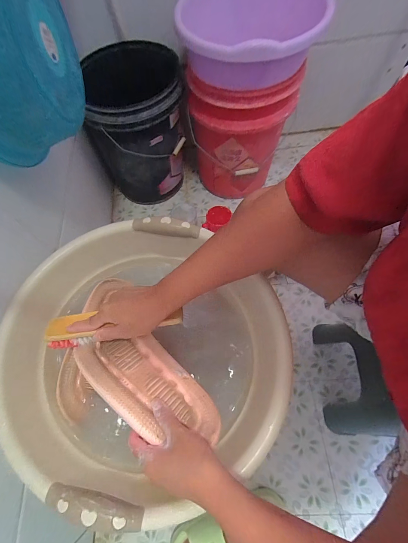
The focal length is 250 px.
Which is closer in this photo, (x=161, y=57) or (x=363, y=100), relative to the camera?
(x=161, y=57)

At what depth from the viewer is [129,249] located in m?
0.46

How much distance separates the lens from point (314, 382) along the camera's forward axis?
2.306ft

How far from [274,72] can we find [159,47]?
17.10 inches

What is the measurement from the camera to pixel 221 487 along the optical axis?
0.22m

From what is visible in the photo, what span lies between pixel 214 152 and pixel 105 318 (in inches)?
27.94

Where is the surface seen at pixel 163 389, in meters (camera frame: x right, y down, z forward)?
(-0.057, 0.160, 0.316)

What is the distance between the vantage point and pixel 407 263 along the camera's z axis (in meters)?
0.23

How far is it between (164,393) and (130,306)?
0.405ft

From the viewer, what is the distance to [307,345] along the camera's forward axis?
74.9 centimetres

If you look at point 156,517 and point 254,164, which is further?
point 254,164

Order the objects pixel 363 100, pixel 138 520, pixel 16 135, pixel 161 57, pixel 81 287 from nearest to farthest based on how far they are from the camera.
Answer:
pixel 138 520, pixel 16 135, pixel 81 287, pixel 161 57, pixel 363 100

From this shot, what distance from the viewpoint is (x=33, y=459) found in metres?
0.27

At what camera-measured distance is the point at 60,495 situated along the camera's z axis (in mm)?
250

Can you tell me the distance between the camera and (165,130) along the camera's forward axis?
2.571 ft

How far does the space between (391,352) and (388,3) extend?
1.06 meters

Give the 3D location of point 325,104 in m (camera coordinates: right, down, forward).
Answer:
(0.446, -0.623, 1.057)

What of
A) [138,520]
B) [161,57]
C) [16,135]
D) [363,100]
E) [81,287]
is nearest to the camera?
[138,520]

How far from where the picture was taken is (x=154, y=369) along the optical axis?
1.122 feet

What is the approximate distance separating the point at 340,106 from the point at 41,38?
1080mm

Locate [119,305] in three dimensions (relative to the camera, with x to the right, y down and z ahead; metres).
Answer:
(-0.113, 0.046, 0.314)

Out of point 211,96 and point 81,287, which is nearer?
point 81,287

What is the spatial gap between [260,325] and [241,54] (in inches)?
21.76
